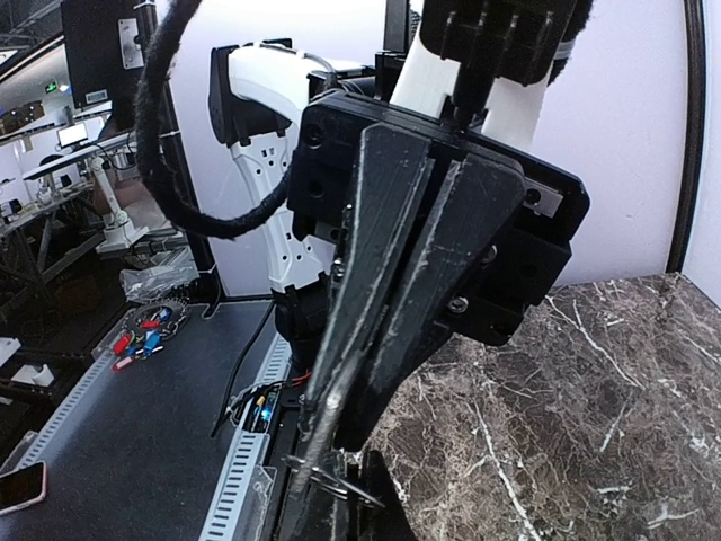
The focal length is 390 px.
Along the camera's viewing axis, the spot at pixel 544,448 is thirty-seven centimetres out.
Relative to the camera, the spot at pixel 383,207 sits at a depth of nine centimetres.
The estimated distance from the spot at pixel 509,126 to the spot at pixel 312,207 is eight centimetres.
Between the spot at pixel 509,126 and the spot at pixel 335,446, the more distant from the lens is the spot at pixel 509,126.
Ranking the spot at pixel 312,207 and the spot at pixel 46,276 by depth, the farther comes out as the spot at pixel 46,276.
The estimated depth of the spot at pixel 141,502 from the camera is thirty-six centimetres.
